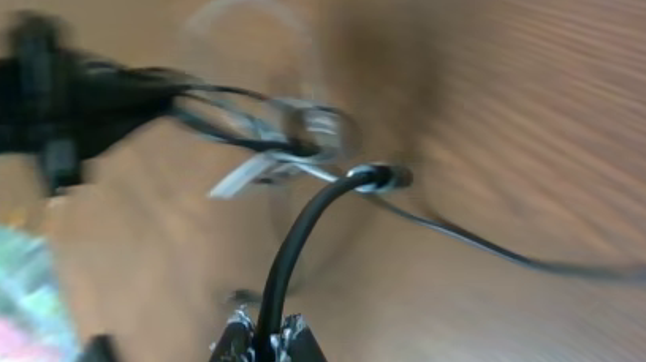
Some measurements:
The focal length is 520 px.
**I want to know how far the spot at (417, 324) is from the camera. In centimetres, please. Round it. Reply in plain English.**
That's 37 cm.

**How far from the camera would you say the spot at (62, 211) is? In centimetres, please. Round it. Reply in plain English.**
82 cm or so.

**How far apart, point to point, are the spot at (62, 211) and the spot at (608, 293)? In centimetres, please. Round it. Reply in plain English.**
Roughly 79 cm.

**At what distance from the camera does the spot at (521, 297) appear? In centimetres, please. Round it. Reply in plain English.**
About 33 cm from the camera.

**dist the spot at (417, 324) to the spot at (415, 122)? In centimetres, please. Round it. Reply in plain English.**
Straight line: 16 cm.

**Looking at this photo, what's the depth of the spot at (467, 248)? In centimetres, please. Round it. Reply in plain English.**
It's roughly 37 cm from the lens.

